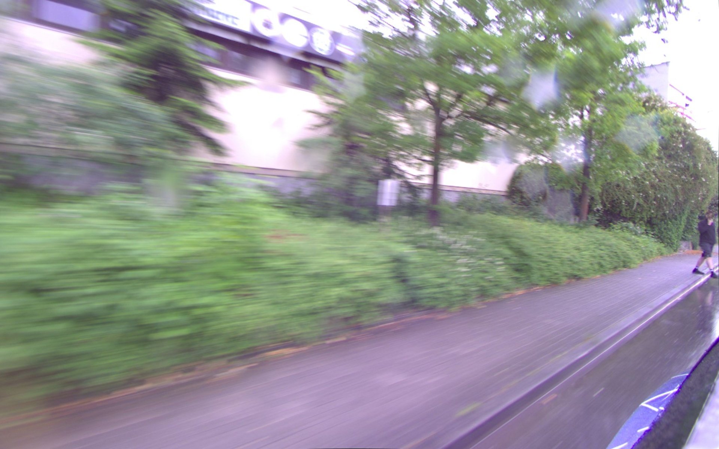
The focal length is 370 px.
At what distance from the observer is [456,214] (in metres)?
10.6

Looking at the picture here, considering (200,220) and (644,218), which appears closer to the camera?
(200,220)

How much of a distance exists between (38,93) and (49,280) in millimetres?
3065

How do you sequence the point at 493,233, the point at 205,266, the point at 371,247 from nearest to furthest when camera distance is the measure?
1. the point at 205,266
2. the point at 371,247
3. the point at 493,233

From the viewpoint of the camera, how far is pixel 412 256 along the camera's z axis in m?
6.04

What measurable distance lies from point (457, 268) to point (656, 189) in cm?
1700

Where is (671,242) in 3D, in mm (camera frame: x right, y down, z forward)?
(15712, 1063, 18428)

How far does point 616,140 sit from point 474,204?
23.7 ft

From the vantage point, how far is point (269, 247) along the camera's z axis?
436cm

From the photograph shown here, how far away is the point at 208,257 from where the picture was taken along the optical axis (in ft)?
12.9

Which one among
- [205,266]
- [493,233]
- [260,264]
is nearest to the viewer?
[205,266]

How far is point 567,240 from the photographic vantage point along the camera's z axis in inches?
383

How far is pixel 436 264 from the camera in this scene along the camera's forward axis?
5.91 metres

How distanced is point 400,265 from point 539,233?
5791mm

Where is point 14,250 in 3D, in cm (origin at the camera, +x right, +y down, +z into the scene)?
(-239, 20, 261)

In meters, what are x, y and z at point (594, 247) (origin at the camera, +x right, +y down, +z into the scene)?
(6.94, 0.77, 10.73)

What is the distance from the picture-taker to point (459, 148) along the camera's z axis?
6.50m

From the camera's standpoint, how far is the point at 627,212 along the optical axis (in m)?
18.0

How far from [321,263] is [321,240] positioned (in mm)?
1177

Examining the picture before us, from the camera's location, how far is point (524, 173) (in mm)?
16535

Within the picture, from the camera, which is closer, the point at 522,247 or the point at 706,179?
the point at 522,247

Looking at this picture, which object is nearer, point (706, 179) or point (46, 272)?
point (46, 272)

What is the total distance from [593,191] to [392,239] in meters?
15.6
